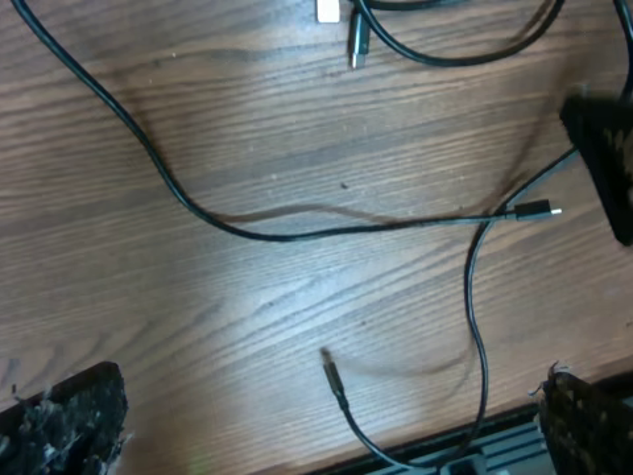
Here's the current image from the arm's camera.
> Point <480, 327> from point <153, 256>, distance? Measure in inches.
Just about 10.4 in.
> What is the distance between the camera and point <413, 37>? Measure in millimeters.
249 mm or so.
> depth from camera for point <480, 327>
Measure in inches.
Somewhere near 14.0 in.
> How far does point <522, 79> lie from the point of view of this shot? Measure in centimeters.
Maybe 26.8 cm.
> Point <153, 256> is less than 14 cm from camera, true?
No
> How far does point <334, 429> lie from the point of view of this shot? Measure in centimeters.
38.2 cm, roughly.
